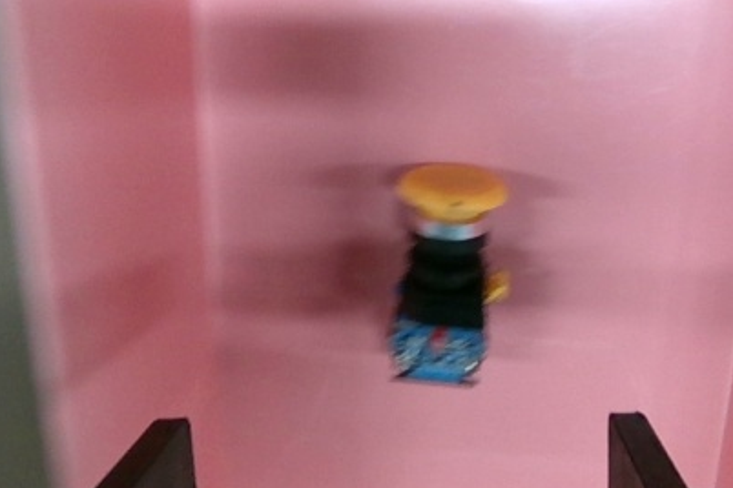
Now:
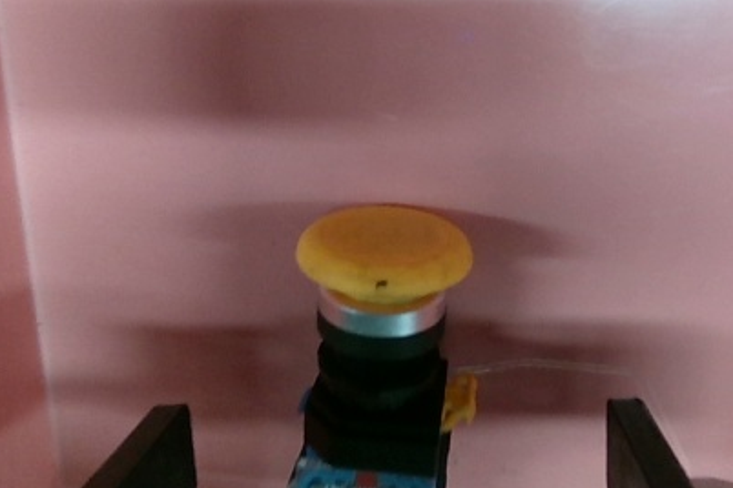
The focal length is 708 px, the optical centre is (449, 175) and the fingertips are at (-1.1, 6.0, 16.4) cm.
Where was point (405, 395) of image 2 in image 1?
[466, 278]
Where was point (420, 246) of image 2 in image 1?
[478, 183]
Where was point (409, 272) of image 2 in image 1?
[471, 198]
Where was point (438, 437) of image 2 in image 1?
[484, 307]
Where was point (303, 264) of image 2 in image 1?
[403, 195]
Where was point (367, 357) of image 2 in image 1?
[442, 253]
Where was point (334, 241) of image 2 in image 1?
[424, 180]
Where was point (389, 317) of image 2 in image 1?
[457, 227]
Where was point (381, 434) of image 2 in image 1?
[450, 303]
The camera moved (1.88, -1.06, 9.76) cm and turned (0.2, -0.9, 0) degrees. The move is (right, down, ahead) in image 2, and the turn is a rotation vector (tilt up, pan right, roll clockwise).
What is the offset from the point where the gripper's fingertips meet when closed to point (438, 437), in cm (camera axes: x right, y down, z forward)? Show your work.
Same point in image 1: (484, 307)
Lens distortion: small
With the camera's turn undone = (484, 307) rotated by (-0.2, 0.9, 0) degrees = (495, 310)
Disparity in y = 310 - 437 = -127 px
Pixels from centre = 310 - 175 = 135 px
Depth = (focal length * move down - pixels from centre * move ahead) / disparity = (708 * (-1.06) - 135 * 9.76) / (-127) = (-750.48 - 1317.6) / (-127) = -2068.08 / (-127) = 16.3 cm
Right of the camera = (x - centre x) * depth / focal length = (438 - 449) * 16.3 / 708 = -0.3 cm
Down from the camera = (y - centre y) * depth / focal length = (437 - 175) * 16.3 / 708 = 6.0 cm
Offset = (right, down, depth) - fingertips = (-0.3, 6.0, 16.3) - (-1.1, 6.0, 16.4) = (0.8, 0.0, -0.1) cm
Between the fingers? yes
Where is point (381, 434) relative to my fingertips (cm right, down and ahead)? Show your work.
Same point in image 1: (450, 303)
Lens distortion: small
With the camera's turn undone = (450, 303) rotated by (-0.2, 0.9, 0) degrees = (461, 306)
Disparity in y = 306 - 434 = -128 px
Pixels from centre = 306 - 175 = 131 px
Depth = (focal length * move down - pixels from centre * move ahead) / disparity = (708 * (-1.06) - 131 * 9.76) / (-128) = (-750.48 - 1278.56) / (-128) = -2029.04 / (-128) = 15.9 cm
Right of the camera = (x - centre x) * depth / focal length = (381 - 449) * 15.9 / 708 = -1.5 cm
Down from the camera = (y - centre y) * depth / focal length = (434 - 175) * 15.9 / 708 = 5.8 cm
Offset = (right, down, depth) - fingertips = (-1.5, 5.8, 15.9) - (-1.1, 6.0, 16.4) = (-0.4, -0.2, -0.5) cm
Between the fingers? yes
